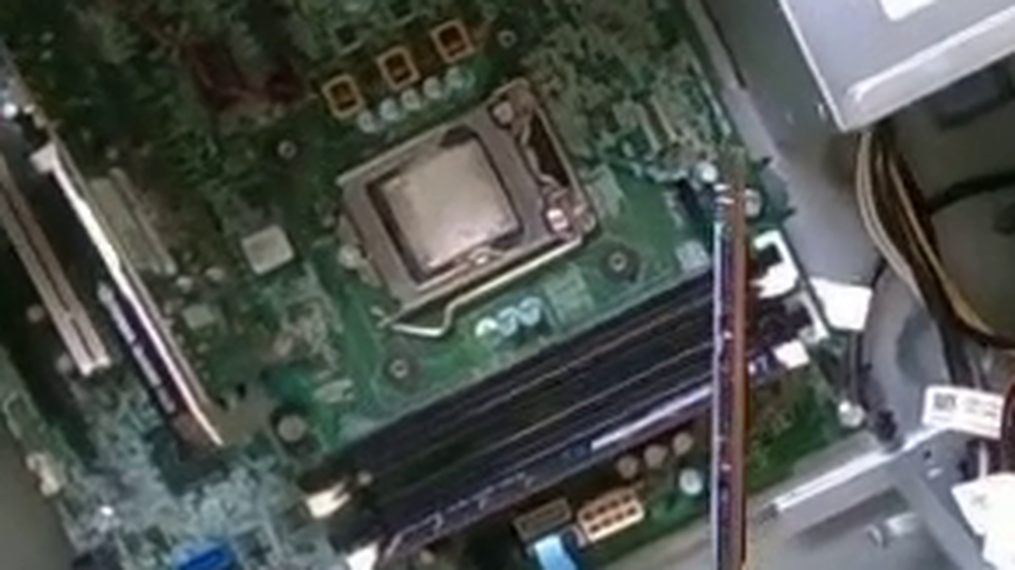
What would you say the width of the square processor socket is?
Approximately 68 millimeters.
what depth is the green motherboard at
Approximately 418 millimeters.
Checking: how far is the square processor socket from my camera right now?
Approximately 417 millimeters.
